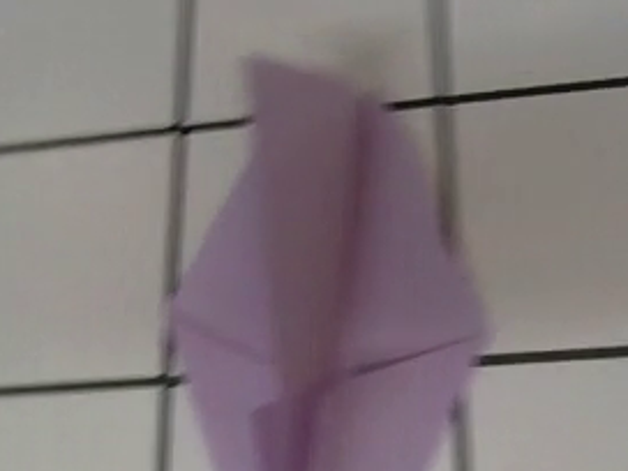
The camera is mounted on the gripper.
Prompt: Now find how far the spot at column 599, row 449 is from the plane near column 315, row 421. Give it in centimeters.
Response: 8.9

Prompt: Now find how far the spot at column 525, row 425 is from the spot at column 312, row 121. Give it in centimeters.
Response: 13.3

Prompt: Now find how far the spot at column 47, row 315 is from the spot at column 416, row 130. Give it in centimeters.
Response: 15.0

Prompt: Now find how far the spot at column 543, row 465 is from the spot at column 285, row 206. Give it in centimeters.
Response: 12.3

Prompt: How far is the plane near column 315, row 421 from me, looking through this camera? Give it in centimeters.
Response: 28.5

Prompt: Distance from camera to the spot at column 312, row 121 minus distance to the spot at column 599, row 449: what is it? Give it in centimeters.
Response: 6.4

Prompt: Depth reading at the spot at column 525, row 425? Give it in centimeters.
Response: 28.1

